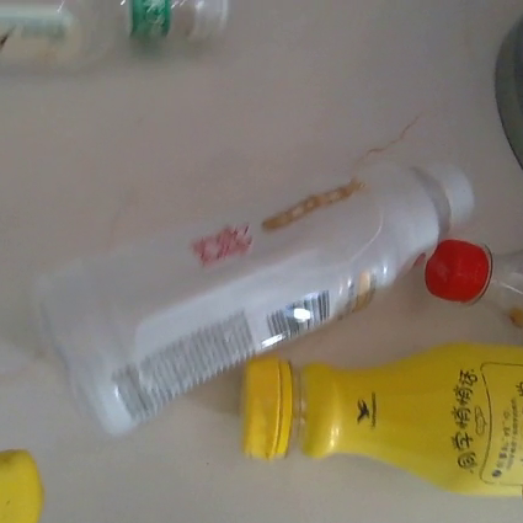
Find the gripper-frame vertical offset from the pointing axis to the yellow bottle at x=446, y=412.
Down by 53 millimetres
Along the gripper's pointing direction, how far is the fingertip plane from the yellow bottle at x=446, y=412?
Roughly 83 millimetres
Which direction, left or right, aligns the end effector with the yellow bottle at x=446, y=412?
Right
